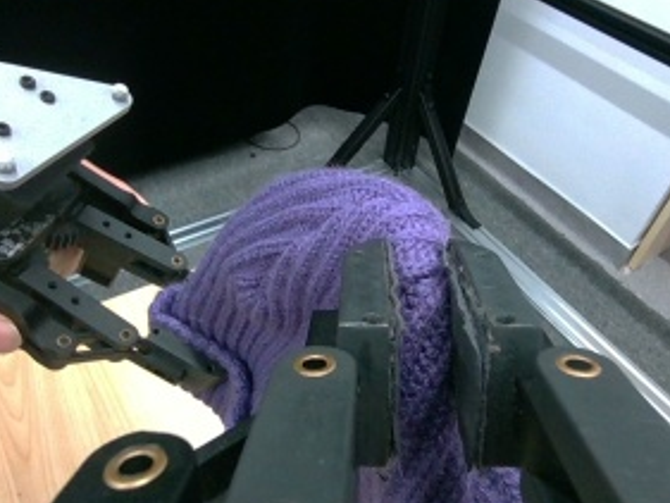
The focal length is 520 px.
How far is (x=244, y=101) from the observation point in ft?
5.341

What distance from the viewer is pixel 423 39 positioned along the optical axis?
1.320m

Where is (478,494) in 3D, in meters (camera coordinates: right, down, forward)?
(0.026, 0.044, 0.092)

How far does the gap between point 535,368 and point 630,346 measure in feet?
4.628

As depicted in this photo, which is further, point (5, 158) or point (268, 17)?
point (268, 17)

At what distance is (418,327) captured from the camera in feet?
0.313

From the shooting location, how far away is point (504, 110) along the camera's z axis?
5.332 ft

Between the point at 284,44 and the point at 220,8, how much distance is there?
0.789 feet

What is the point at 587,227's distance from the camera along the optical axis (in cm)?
149.1

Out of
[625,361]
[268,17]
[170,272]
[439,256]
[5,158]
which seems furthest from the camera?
[268,17]

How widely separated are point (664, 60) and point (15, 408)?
1.071m

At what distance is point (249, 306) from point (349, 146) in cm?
143.8

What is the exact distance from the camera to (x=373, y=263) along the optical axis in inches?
3.80

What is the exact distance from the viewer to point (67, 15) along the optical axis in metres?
1.193

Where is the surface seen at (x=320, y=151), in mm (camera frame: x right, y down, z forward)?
(-46, -347, 1807)

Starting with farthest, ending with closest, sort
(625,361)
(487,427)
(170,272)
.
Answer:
(625,361) > (170,272) > (487,427)

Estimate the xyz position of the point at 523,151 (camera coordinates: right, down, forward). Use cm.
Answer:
(60.5, -32.1, 161.9)

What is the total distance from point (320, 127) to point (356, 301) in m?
1.883

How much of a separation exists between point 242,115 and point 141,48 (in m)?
0.386

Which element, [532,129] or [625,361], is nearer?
[625,361]

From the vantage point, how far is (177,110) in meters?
1.530

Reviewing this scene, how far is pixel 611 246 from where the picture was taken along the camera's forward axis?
144.7 centimetres

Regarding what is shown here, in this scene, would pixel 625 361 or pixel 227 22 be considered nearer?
pixel 625 361
